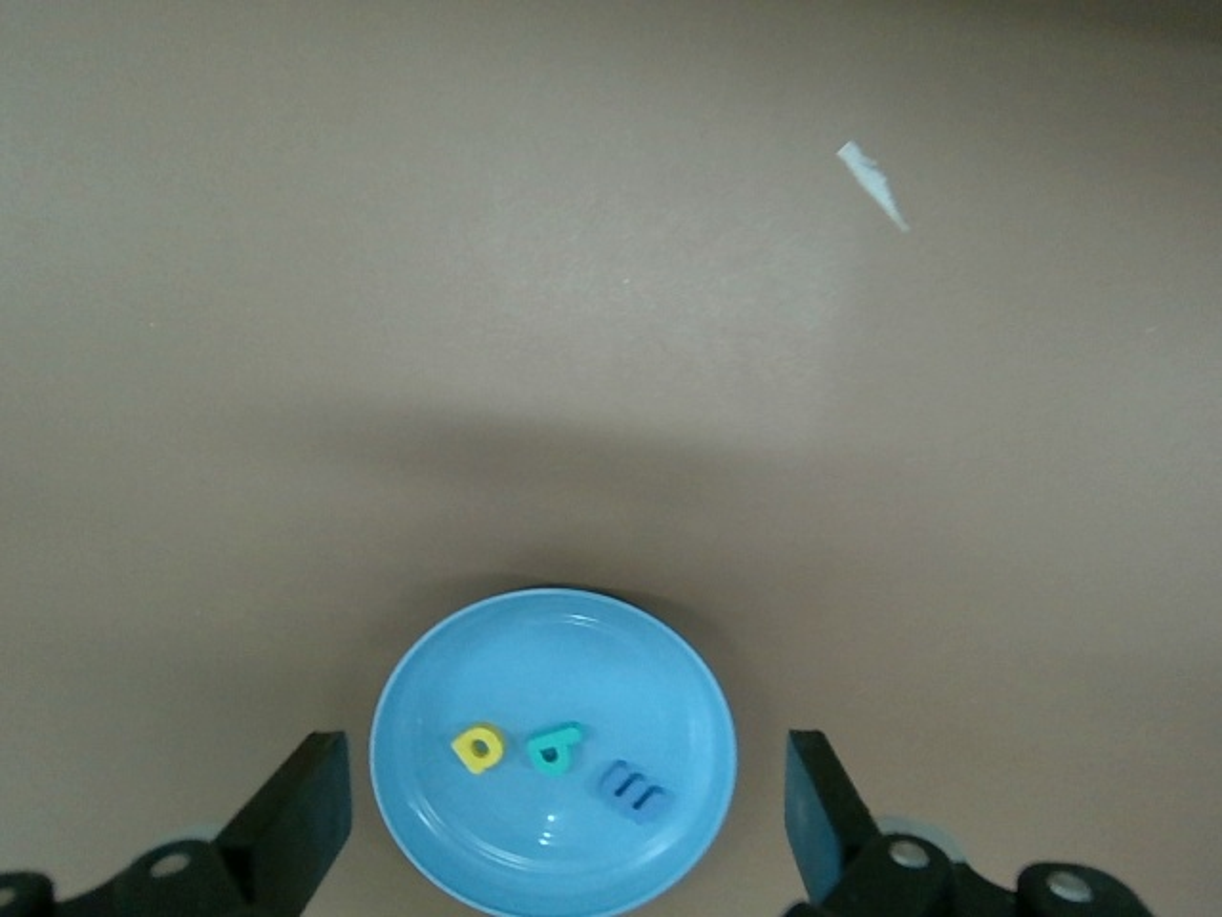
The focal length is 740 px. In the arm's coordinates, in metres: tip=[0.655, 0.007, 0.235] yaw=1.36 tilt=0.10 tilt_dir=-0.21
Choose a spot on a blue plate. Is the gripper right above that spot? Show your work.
Blue plate: at (592, 725)
Going straight down, the gripper lands at: (598, 497)
Error right in the picture ~ -0.006 m
Error up in the picture ~ -0.130 m
Picture right, in the arm's axes = (cos(yaw), sin(yaw)) = (cos(1.36), sin(1.36)) = (0.209, 0.978)
Picture up, in the arm's axes = (-sin(yaw), cos(yaw)) = (-0.978, 0.209)
Move = error right * picture right + error up * picture up = -0.006 * (0.209, 0.978) + (-0.130) * (-0.978, 0.209) = (0.126, -0.033) m
Target = tip + move = (0.655, 0.007) + (0.126, -0.033) = (0.781, -0.026) m
Distance to move = sqrt(0.126**2 + (-0.033)**2) = 0.130 m
Lined up (within 0.02 m)? 0.130 >= 0.02, so no
